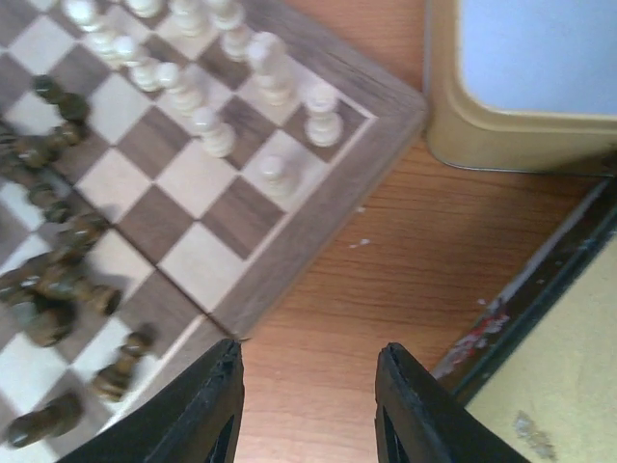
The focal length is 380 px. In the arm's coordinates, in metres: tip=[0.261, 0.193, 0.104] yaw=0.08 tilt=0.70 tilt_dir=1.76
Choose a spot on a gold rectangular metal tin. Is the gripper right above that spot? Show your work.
Gold rectangular metal tin: at (482, 145)
Going straight down, the gripper lands at: (333, 335)
Gap right in the image ≈ 0.070 m
Gap up in the image ≈ 0.084 m
Image right, in the arm's axes = (cos(yaw), sin(yaw)) = (cos(0.08), sin(0.08)) = (0.997, 0.080)
Image up, in the arm's axes = (-sin(yaw), cos(yaw)) = (-0.080, 0.997)
Move = gap right × image right + gap up × image up = 0.070 × (0.997, 0.080) + 0.084 × (-0.080, 0.997) = (0.063, 0.089) m
New position = tip + move = (0.261, 0.193) + (0.063, 0.089) = (0.324, 0.282) m
Distance to move = √(0.063² + 0.089²) = 0.109 m
Lined up (within 0.02 m)? 0.109 ≥ 0.02, so no
